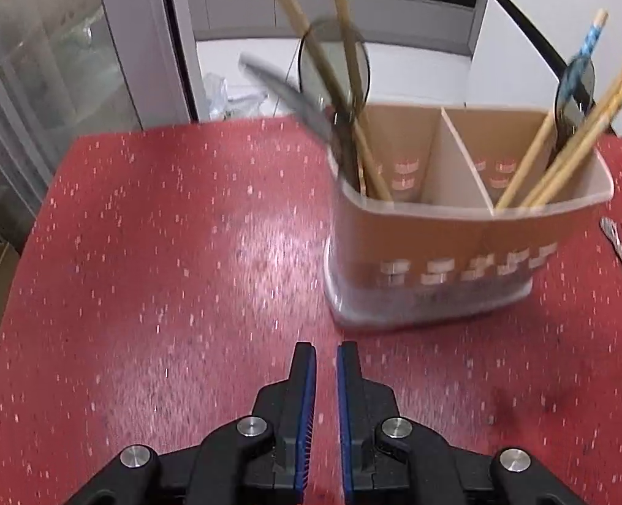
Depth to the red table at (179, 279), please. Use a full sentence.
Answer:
Looking through the camera, the red table at (179, 279) is about 286 millimetres away.
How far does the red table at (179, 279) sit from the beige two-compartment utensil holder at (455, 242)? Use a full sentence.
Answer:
The segment joining the beige two-compartment utensil holder at (455, 242) and the red table at (179, 279) has a length of 210 millimetres.
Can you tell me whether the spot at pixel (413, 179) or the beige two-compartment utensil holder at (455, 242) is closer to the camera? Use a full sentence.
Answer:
Measured from the camera, the closer of the spot at pixel (413, 179) and the beige two-compartment utensil holder at (455, 242) is the beige two-compartment utensil holder at (455, 242).
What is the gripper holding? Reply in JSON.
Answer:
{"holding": null}
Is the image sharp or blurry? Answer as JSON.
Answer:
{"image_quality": "somewhat blurry"}
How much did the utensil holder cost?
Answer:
Can't tell from the photo.
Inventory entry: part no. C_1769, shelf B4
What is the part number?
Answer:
C_1769
